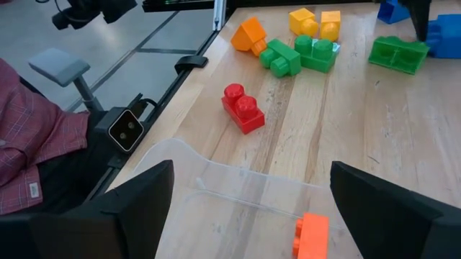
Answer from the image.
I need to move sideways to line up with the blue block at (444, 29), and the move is 27.3 cm to the right.
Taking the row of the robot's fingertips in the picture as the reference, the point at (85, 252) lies below it.
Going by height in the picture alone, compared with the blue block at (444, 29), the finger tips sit lower.
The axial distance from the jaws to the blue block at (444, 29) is 24.1 cm.
